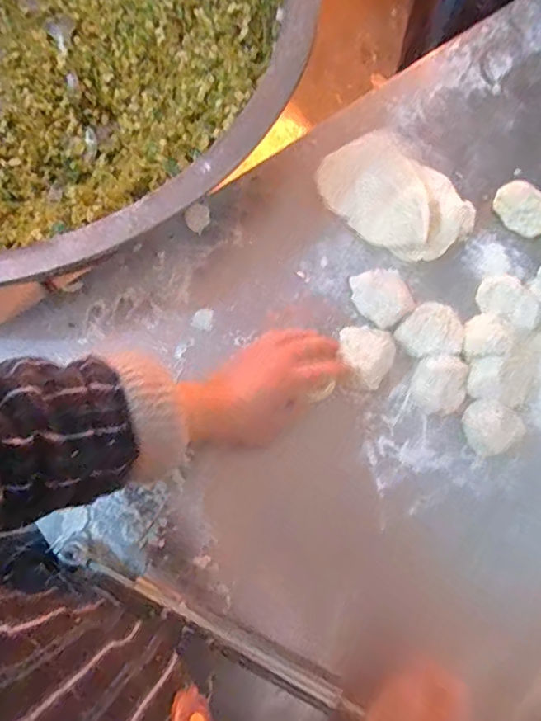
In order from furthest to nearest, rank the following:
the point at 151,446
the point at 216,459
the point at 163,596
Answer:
the point at 216,459 > the point at 163,596 > the point at 151,446

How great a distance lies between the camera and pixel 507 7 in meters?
0.66

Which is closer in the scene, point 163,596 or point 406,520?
point 163,596

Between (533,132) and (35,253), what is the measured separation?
55.7 cm

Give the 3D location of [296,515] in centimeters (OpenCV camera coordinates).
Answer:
(2.5, 15.0, 50.8)

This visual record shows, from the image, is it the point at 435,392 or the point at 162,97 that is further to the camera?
the point at 162,97

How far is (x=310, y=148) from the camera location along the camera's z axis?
58.0 centimetres

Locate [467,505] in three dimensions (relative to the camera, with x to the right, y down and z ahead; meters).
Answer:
(0.189, 0.139, 0.504)

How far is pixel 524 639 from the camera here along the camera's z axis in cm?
47.5

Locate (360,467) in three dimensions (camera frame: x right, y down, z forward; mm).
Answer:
(88, 104, 508)

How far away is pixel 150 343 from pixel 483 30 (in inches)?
22.12

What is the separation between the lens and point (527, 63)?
0.64 metres

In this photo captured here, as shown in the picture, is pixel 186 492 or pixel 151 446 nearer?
pixel 151 446

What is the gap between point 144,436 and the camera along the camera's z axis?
370 mm

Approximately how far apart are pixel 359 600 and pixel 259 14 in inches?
27.28

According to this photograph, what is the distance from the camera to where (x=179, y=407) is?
379 millimetres

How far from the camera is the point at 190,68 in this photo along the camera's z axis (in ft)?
2.18

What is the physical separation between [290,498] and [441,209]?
339 mm

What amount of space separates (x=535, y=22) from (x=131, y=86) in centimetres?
52.1

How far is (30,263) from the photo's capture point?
437 mm

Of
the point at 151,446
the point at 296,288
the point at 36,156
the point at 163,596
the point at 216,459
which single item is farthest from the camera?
the point at 36,156

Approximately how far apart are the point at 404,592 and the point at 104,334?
37.6 cm

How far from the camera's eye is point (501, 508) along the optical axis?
506mm
